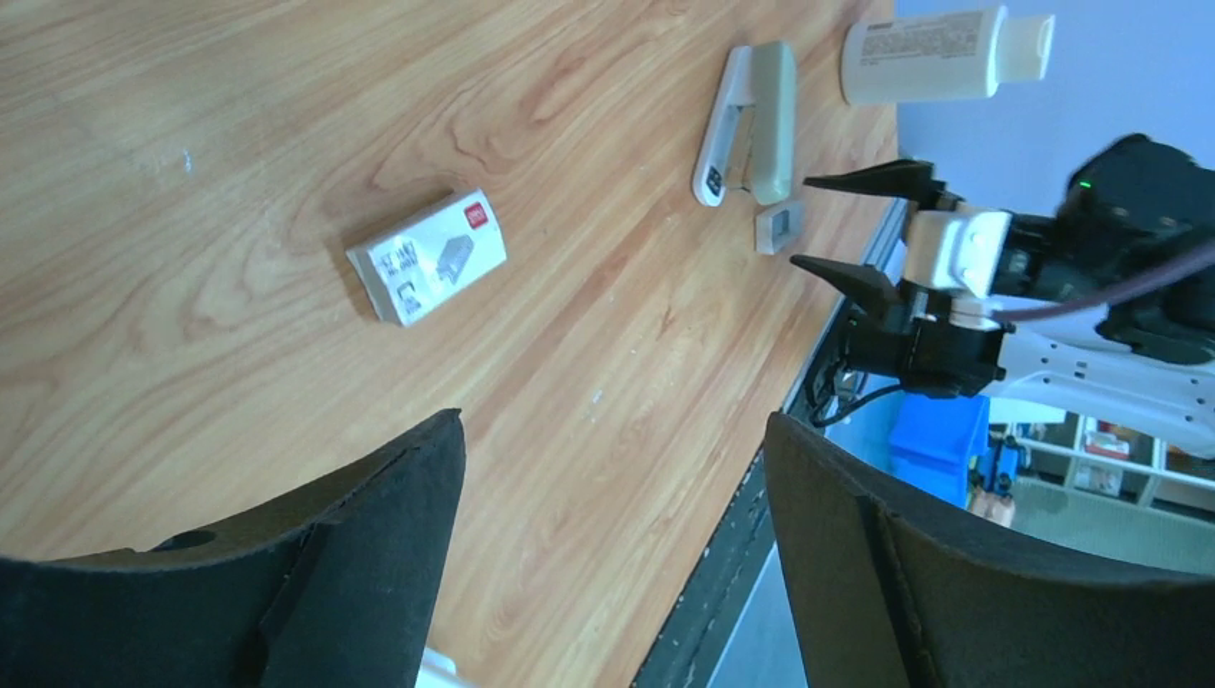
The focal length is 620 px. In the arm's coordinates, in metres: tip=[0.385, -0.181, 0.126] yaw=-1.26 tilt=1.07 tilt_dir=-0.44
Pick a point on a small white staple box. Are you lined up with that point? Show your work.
Small white staple box: pixel (431, 257)
Spot straight below the gripper: (354, 355)
Error right in the picture ≈ 0.022 m
Error up in the picture ≈ 0.035 m
Picture right, in the arm's axes = (cos(yaw), sin(yaw)) = (cos(-1.26), sin(-1.26)) = (0.306, -0.952)
Picture up, in the arm's axes = (-sin(yaw), cos(yaw)) = (0.952, 0.306)
Move = error right · picture right + error up · picture up = 0.022 · (0.306, -0.952) + 0.035 · (0.952, 0.306) = (0.040, -0.010) m
New position = tip + move = (0.385, -0.181) + (0.040, -0.010) = (0.425, -0.191) m
Distance to move = √(0.040² + (-0.010)²) = 0.041 m
Lined up (within 0.02 m)? 0.041 ≥ 0.02, so no
